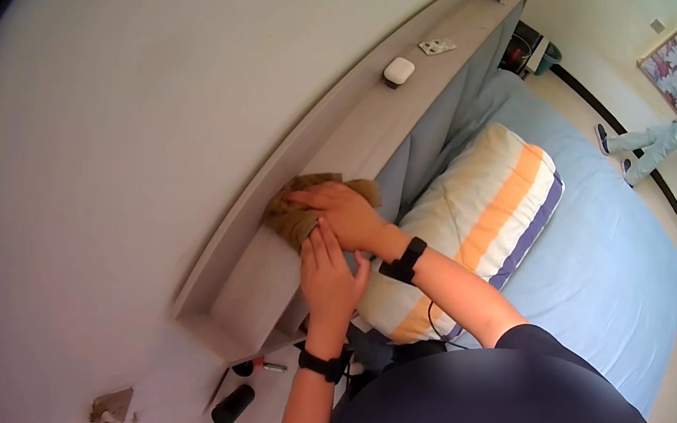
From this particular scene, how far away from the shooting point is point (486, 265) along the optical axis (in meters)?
0.756

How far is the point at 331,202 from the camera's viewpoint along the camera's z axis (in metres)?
0.431

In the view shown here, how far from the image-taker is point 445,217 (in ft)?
2.588

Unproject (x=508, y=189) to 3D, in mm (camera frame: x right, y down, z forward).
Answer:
(494, -78, 762)

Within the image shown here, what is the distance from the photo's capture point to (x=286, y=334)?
0.611 m

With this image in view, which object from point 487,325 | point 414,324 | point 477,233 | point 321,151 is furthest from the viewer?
point 477,233

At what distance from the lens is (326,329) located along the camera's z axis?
1.239 ft

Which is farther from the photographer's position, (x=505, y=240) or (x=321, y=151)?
(x=505, y=240)

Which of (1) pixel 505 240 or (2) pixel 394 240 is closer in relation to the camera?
(2) pixel 394 240

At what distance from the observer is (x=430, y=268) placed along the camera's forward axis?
38.5 cm

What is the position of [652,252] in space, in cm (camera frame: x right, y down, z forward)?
(166.8, 13.8, 87.4)

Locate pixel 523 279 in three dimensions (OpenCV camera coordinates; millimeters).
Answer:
(640, 222, 855)

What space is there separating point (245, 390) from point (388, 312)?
1.756 feet

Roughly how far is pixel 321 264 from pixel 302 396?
0.193m

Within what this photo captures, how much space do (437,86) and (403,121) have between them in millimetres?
120

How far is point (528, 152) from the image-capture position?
784 millimetres

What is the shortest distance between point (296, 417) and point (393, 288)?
1.396 feet

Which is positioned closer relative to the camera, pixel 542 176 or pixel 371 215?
pixel 371 215

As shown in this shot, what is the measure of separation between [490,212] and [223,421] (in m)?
0.953

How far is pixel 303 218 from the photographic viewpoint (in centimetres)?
42.1

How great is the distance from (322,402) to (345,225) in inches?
10.14

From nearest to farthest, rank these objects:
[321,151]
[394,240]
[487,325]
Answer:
[487,325] → [394,240] → [321,151]

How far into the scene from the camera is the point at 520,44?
1110 mm
